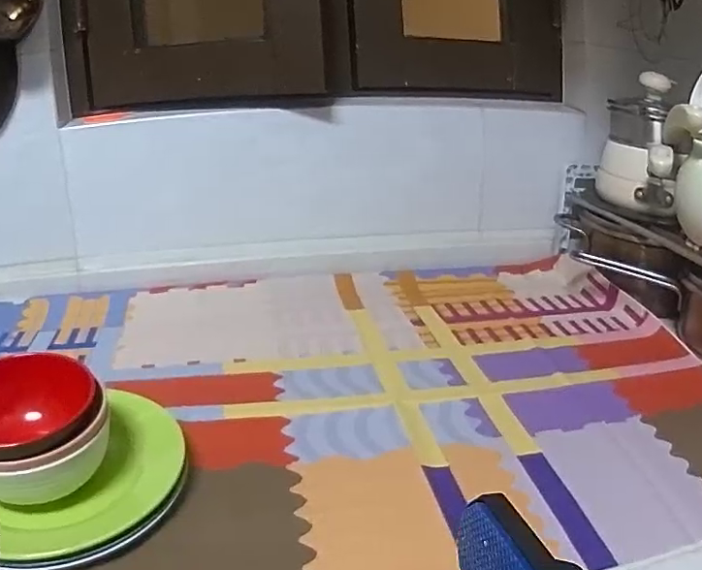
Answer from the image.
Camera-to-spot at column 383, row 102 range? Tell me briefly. Roughly 79.1 cm from the viewpoint.
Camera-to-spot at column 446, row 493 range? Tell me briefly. Roughly 42.7 cm from the viewpoint.
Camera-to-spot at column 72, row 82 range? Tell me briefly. Roughly 72.4 cm from the viewpoint.
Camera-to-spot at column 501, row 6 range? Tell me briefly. Roughly 84.5 cm from the viewpoint.
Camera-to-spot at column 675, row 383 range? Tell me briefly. Roughly 58.1 cm from the viewpoint.
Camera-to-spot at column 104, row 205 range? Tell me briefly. Roughly 73.9 cm from the viewpoint.
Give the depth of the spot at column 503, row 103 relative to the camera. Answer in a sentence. The camera is 84.0 cm from the spot at column 503, row 103.
